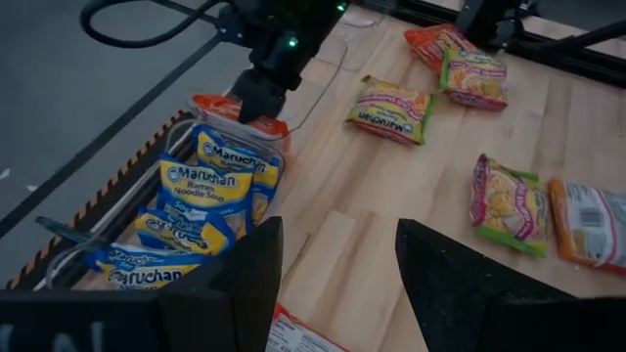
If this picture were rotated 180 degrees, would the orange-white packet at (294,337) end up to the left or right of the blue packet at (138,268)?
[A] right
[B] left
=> [B] left
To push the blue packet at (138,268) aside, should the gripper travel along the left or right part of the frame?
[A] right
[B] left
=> [B] left
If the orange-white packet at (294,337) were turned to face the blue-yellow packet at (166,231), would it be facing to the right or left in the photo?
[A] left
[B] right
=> [A] left
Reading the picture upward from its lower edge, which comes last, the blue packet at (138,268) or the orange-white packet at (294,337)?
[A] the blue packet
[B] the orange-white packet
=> [A] the blue packet
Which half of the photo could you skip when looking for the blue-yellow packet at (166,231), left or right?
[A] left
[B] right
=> [B] right
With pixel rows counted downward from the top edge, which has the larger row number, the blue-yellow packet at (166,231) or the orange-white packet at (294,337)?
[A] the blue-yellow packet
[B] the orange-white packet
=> [B] the orange-white packet
